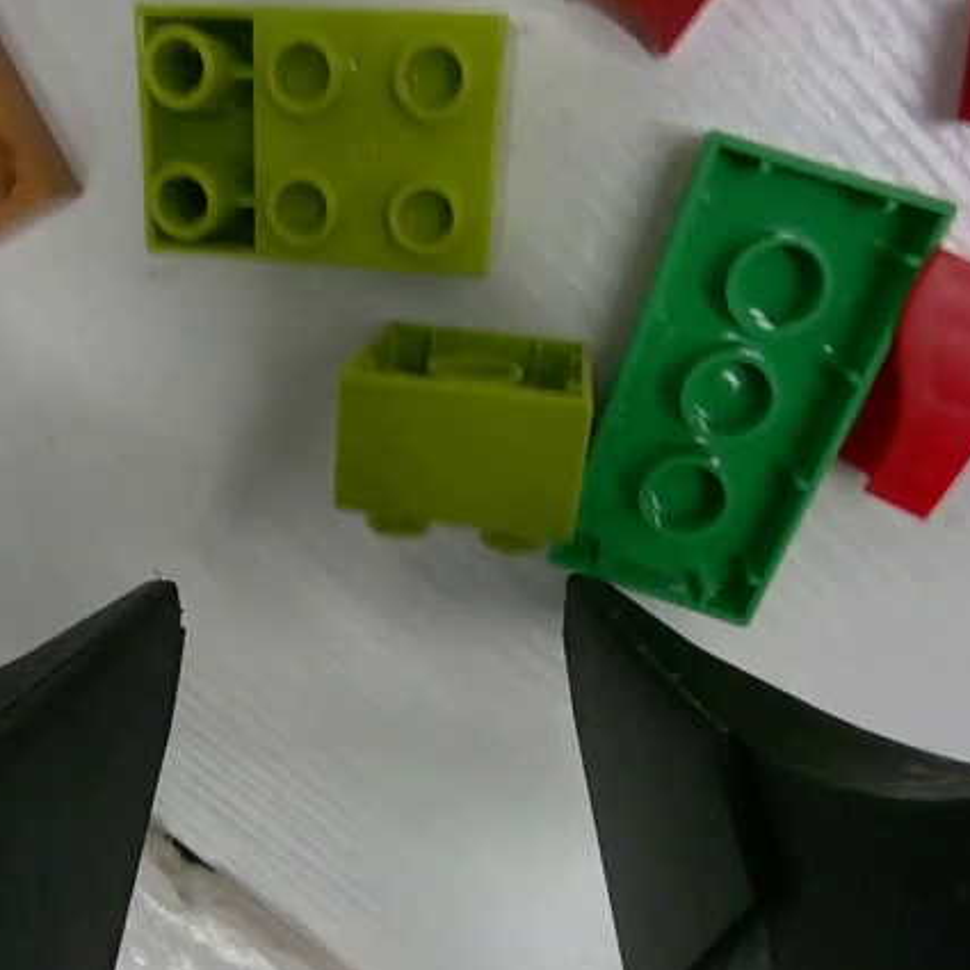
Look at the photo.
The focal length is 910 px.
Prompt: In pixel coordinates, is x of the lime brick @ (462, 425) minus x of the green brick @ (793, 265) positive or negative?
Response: Negative.

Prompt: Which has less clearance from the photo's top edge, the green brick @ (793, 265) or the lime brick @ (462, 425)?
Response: The green brick.

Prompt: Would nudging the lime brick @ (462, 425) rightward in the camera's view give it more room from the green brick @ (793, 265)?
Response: No.

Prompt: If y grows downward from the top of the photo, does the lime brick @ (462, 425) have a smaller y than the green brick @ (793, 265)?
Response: No.

